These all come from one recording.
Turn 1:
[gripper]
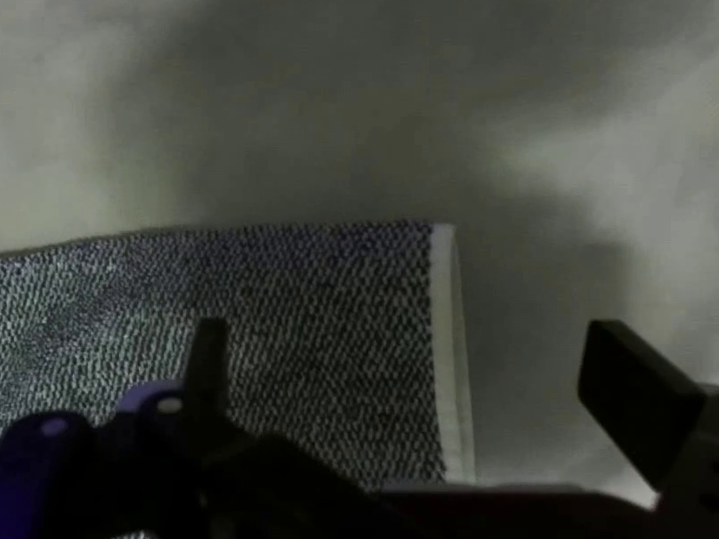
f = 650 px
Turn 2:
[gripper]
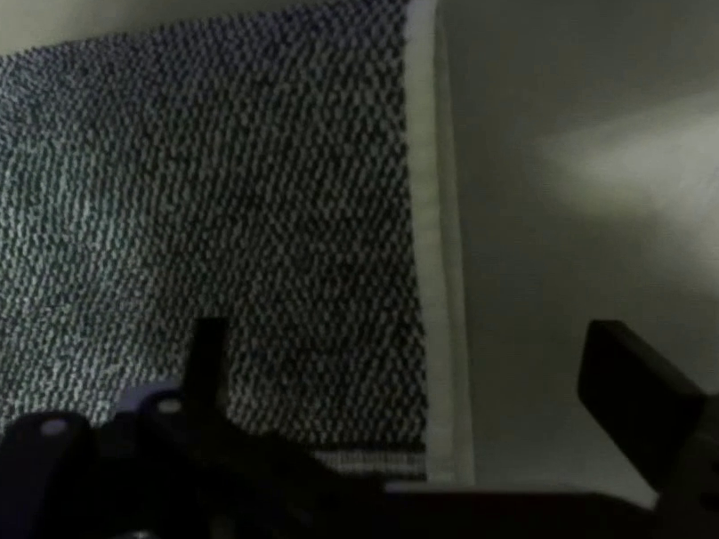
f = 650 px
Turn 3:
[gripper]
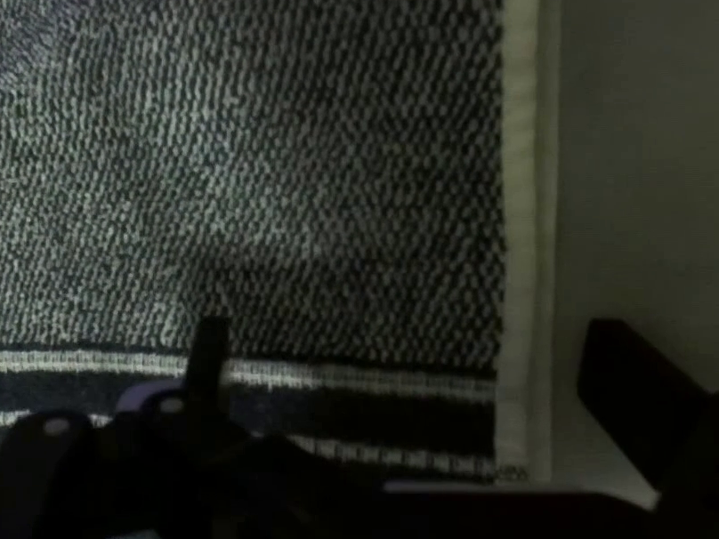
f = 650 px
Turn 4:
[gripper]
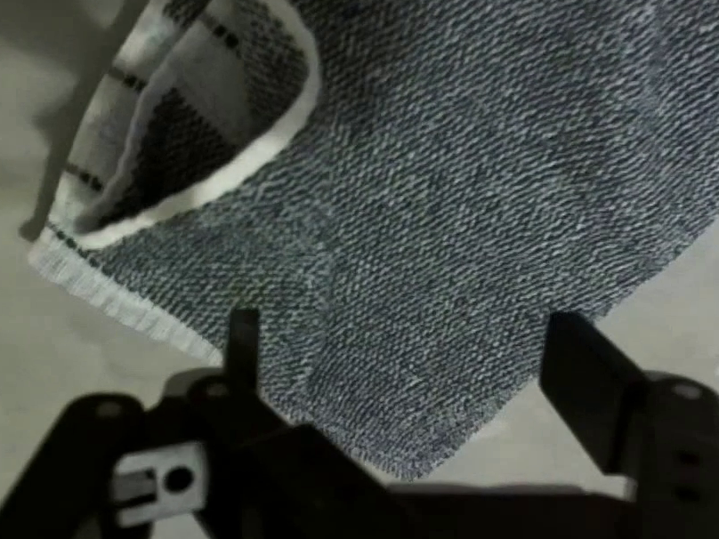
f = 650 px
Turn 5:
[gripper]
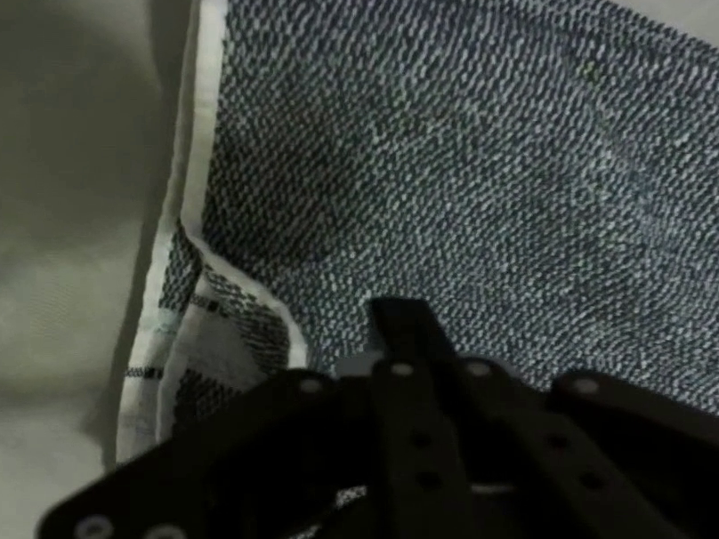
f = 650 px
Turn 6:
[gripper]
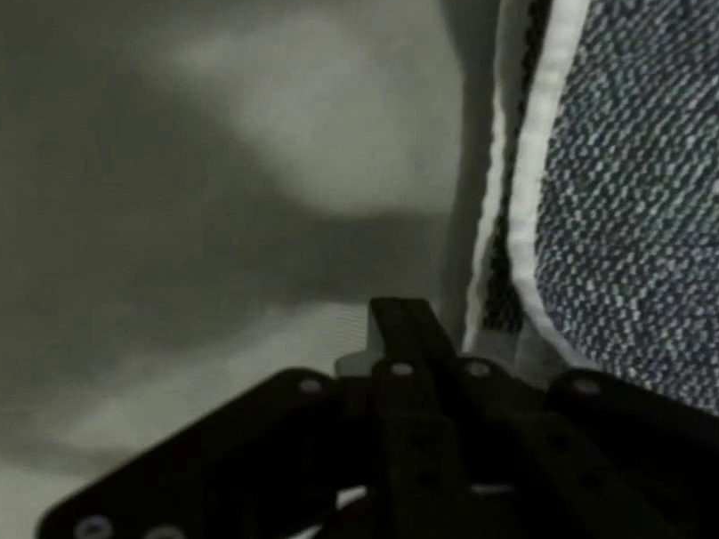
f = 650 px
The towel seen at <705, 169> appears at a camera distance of 19.4 centimetres.
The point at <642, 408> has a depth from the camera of 12.0 centimetres.
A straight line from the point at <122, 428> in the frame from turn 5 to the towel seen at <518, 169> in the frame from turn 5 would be 18.0 centimetres long.
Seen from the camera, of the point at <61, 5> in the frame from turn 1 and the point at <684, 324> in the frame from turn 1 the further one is the point at <61, 5> in the frame from turn 1.
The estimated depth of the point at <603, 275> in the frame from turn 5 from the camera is 25.0 centimetres.
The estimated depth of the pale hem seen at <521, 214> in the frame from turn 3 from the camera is 15.8 centimetres.
